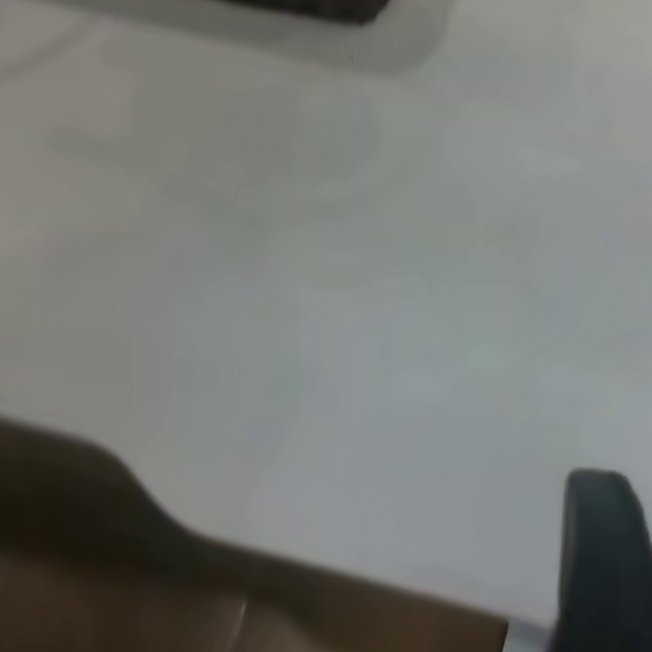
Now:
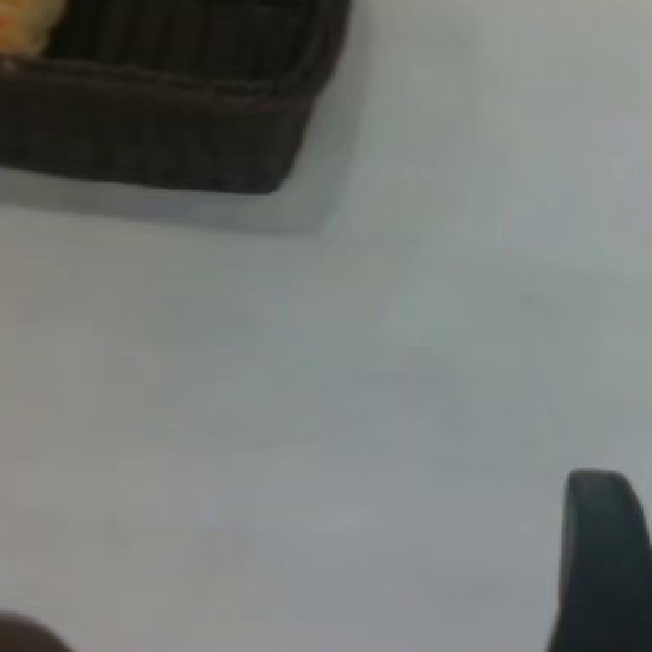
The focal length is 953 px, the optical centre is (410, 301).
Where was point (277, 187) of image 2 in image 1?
[373, 18]
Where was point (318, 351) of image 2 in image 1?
[399, 201]
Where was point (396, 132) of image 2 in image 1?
out of view
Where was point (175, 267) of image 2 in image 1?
[259, 96]
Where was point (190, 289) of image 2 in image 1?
[274, 122]
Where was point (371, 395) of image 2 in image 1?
[450, 253]
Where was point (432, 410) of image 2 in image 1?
[512, 277]
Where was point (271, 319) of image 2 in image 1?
[354, 162]
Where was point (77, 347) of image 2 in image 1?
[156, 171]
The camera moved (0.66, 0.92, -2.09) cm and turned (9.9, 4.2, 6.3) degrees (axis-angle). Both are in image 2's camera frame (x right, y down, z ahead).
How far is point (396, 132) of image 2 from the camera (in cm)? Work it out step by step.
Match in image 1: out of view, so can't triangulate
Estimated depth ≈ 55.2 cm
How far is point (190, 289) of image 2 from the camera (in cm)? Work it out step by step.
Match in image 1: (274, 122)
Lens distortion: small
Corrected for the turn = (274, 122) rotated by (-9.9, -4.2, -6.3) degrees = (195, 307)
Parallax in y = 307 − 289 = 18 px
Pixels from centre = 307 − 301 = 6 px
Depth = (focal length × move down − pixels from centre × move ahead) / parallax = (953 × 0.92 − 6 × (-2.09)) / 18 = (876.76 − (-12.54)) / 18 = 889.3 / 18 = 49.4 cm
